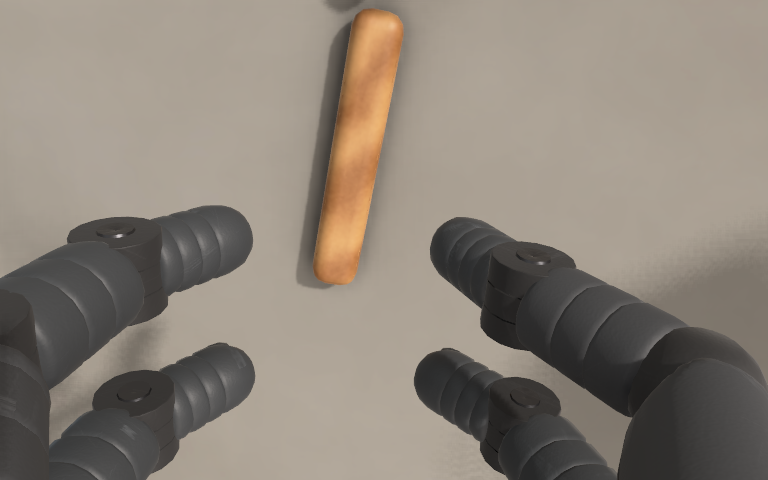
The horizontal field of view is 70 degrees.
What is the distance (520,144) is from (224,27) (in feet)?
0.55

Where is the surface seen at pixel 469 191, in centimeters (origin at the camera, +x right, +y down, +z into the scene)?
(4.9, -2.8, 31.6)

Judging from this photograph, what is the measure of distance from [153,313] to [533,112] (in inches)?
9.69

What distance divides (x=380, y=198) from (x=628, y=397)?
24.0cm

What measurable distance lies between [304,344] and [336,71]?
0.17 m

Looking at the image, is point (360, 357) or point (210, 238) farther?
point (360, 357)

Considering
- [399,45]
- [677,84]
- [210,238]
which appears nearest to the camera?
[210,238]

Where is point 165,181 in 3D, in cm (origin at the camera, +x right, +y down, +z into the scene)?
(-12.2, -3.3, 30.7)

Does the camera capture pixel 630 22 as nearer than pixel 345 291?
Yes

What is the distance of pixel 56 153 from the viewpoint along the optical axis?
11.75 inches

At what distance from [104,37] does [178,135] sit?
58 millimetres

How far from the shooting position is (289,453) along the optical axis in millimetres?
384

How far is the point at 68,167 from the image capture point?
30.2 centimetres

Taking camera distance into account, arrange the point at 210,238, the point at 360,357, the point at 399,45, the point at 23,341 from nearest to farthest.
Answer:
1. the point at 23,341
2. the point at 210,238
3. the point at 399,45
4. the point at 360,357

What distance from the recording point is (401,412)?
0.38m

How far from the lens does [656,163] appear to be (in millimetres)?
314

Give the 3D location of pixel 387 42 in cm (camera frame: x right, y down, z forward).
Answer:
(0.2, -9.5, 26.5)

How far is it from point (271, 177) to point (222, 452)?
0.664 feet

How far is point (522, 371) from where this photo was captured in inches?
14.40

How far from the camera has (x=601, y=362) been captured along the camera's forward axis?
0.282 feet

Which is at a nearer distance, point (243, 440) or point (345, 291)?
point (345, 291)

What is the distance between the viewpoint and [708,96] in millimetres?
301

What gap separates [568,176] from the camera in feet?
1.03
